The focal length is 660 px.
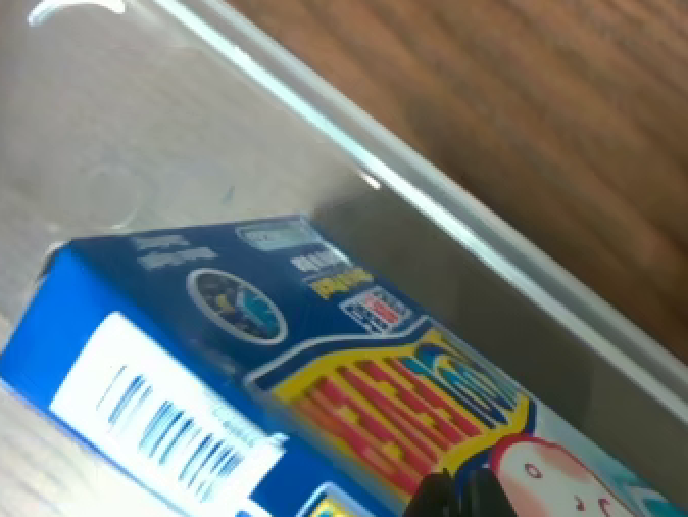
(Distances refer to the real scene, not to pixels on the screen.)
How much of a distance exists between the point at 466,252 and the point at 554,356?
0.041 m

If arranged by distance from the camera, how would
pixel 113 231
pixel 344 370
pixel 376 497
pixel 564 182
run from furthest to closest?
pixel 113 231
pixel 564 182
pixel 344 370
pixel 376 497

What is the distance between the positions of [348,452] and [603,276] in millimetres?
116

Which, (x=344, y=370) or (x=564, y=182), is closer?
(x=344, y=370)

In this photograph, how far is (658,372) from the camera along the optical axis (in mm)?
185

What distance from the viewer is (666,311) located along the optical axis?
184mm

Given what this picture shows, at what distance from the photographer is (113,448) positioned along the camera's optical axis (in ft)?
0.350

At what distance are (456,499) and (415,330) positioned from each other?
87 millimetres

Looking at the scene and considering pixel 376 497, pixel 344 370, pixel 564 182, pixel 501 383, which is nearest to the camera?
pixel 376 497

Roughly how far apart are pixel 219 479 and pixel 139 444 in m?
0.014

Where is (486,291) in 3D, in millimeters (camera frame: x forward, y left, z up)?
(196, -43, -10)

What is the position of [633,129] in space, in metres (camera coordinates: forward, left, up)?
(0.186, -0.085, 0.038)

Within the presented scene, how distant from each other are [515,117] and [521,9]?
0.032 m

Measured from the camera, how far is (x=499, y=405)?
0.505 ft

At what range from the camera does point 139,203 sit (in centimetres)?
22.1

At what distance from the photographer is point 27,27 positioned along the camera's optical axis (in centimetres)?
22.9

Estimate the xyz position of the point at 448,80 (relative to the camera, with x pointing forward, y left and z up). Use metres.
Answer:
(0.198, -0.032, 0.053)

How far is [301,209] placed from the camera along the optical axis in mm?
209

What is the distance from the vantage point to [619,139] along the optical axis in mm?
187

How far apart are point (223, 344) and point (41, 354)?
27mm

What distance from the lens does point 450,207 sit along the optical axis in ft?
0.651

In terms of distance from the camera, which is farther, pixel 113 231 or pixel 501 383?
pixel 113 231

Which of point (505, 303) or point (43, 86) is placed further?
point (43, 86)
